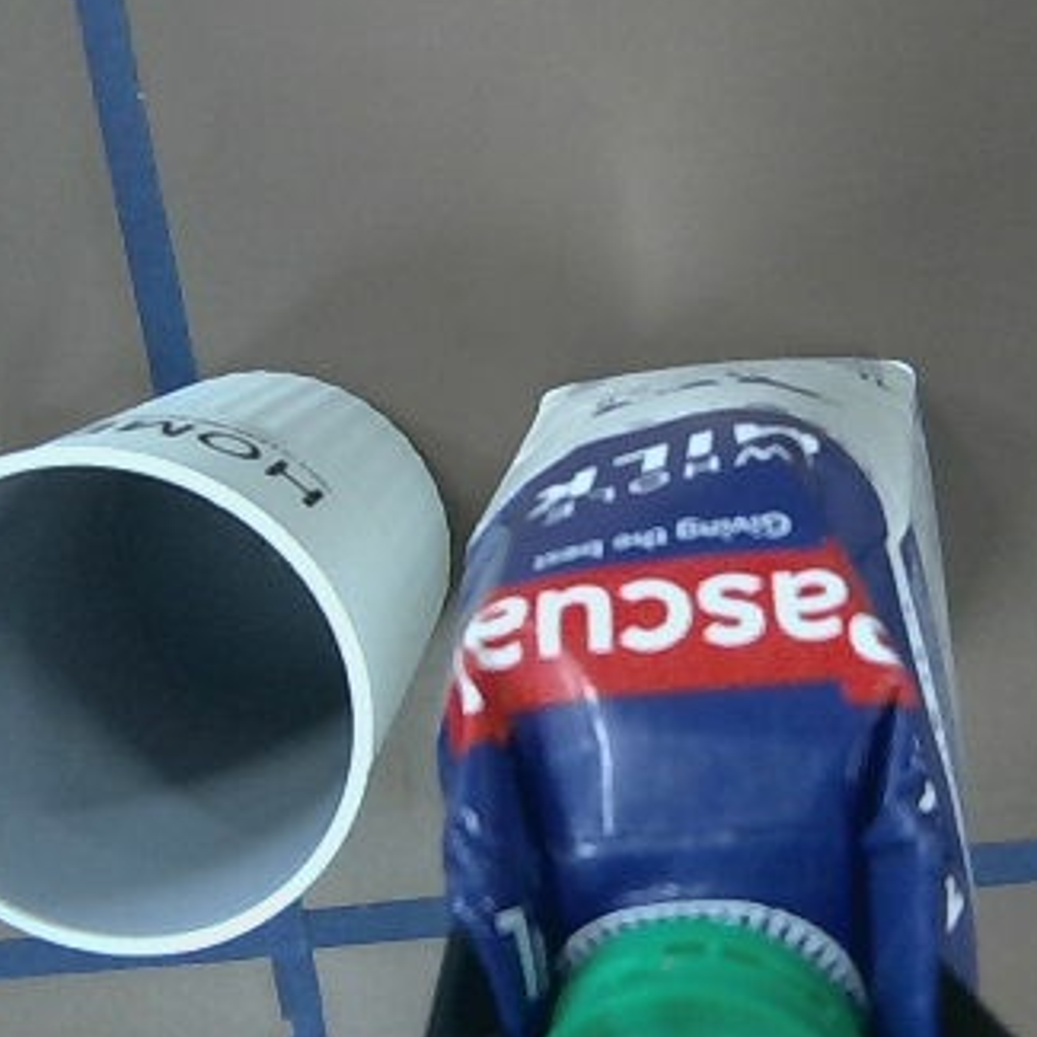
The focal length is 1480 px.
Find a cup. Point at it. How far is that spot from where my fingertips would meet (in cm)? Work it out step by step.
Where the fingertips would meet: pixel (689, 1004), depth ≈ 16.0 cm
Cup: pixel (129, 642), depth ≈ 30.9 cm
Forward = object depth - fingertip depth = 30.9 - 16.0 = 14.9 cm
Right of the fingertips ≈ -10.7 cm
Down from the fingertips ≈ -2.0 cm
Distance = √(forward² + right² + down²) = √(14.9² + (-10.7)² + (-2.0)²) = 18.5 cm
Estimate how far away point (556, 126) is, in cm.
29.6
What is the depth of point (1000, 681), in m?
0.312
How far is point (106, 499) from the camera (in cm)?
30.5
